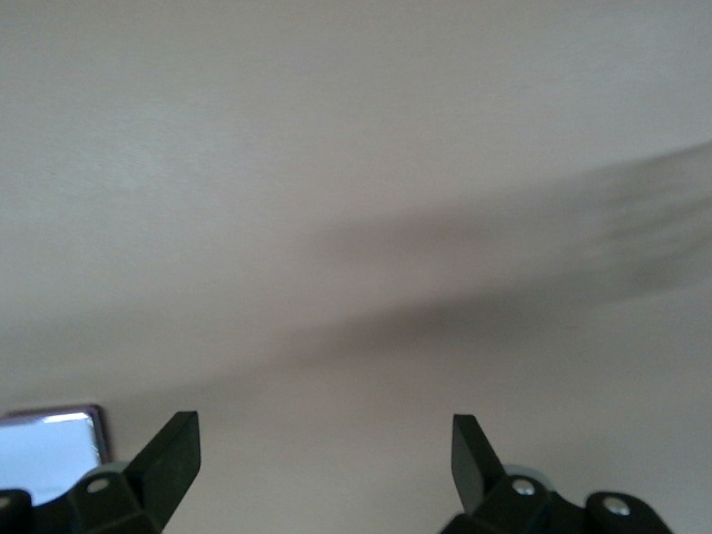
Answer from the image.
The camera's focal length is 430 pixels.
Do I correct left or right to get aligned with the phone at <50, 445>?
Left, judging by the image.

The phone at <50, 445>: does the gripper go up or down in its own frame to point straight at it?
You'd move down.

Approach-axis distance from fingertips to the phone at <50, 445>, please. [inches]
5.6 in from the fingertips.

